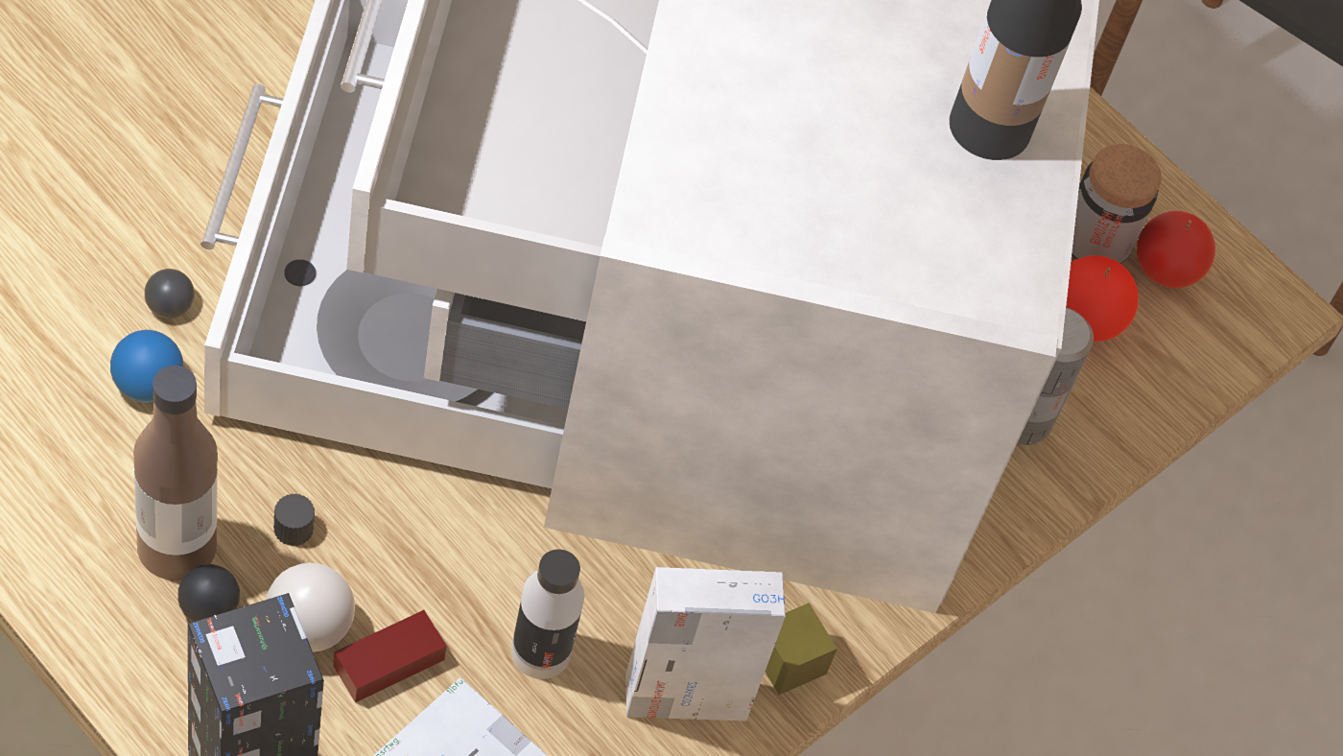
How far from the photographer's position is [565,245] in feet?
6.317

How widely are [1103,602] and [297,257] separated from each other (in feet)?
3.915

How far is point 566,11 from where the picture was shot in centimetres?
214.1

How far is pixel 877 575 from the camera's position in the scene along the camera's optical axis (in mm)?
2161

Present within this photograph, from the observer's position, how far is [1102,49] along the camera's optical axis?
3214 millimetres

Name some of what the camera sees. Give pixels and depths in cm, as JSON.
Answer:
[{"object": "coin", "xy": [299, 272], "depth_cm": 225.8}, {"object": "box", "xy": [704, 643], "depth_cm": 200.9}]

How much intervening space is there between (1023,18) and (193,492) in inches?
26.84

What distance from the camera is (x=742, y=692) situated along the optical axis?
6.814ft

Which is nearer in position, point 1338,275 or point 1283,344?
point 1283,344

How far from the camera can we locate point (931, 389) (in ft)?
6.376

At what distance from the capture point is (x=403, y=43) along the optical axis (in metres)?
1.978

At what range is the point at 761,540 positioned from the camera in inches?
84.56

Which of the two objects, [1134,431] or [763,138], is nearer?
[763,138]

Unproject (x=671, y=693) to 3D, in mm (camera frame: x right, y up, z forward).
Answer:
(0, -235, 2075)

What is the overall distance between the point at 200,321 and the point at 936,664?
1087mm

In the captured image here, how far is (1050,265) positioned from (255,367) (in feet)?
2.006

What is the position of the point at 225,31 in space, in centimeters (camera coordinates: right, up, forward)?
(-38.5, 30.0, 240.9)

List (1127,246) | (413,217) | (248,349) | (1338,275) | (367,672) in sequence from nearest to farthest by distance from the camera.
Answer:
(413,217) < (367,672) < (248,349) < (1127,246) < (1338,275)
